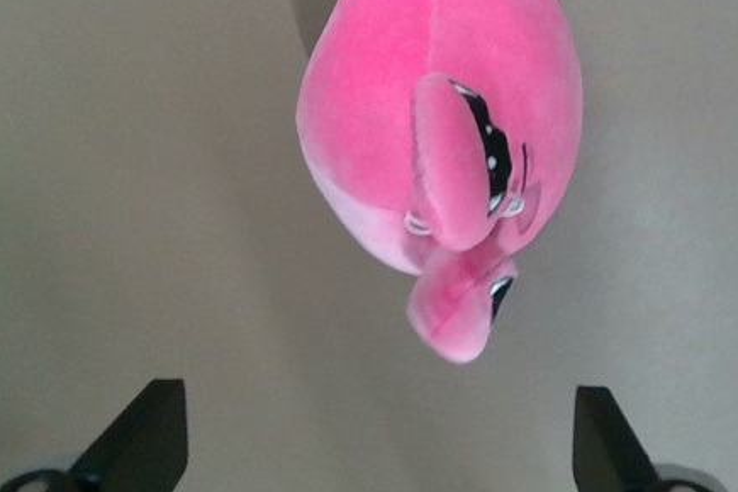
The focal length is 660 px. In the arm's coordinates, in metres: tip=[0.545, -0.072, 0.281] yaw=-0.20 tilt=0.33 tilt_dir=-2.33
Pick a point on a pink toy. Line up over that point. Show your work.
Pink toy: at (441, 100)
Spot straight below the gripper: (440, 246)
Offset right in the picture ≈ 0.001 m
Offset up in the picture ≈ 0.057 m
Picture right, in the arm's axes = (cos(yaw), sin(yaw)) = (cos(-0.20), sin(-0.20)) = (0.980, -0.199)
Picture up, in the arm's axes = (-sin(yaw), cos(yaw)) = (0.199, 0.980)
Move = offset right × picture right + offset up × picture up = 0.001 × (0.980, -0.199) + 0.057 × (0.199, 0.980) = (0.012, 0.056) m
Goal = tip + move = (0.545, -0.072) + (0.012, 0.056) = (0.557, -0.016) m
Distance to move = √(0.012² + 0.056²) = 0.057 m
Lined up to begin with (within 0.02 m)? 0.057 ≥ 0.02, so no
